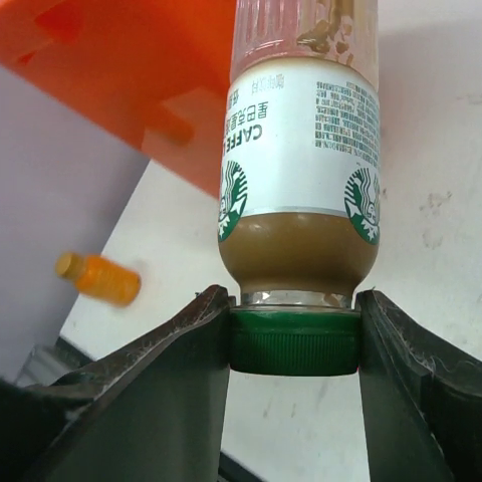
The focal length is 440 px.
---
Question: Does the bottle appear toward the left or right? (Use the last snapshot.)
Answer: left

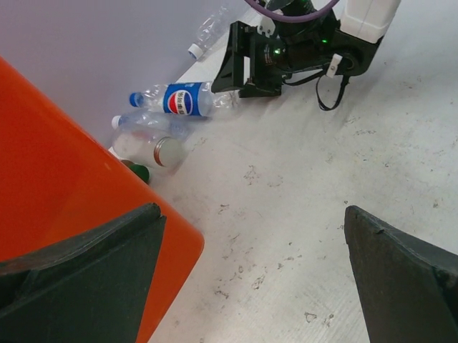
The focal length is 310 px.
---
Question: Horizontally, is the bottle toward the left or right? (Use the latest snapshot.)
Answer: left

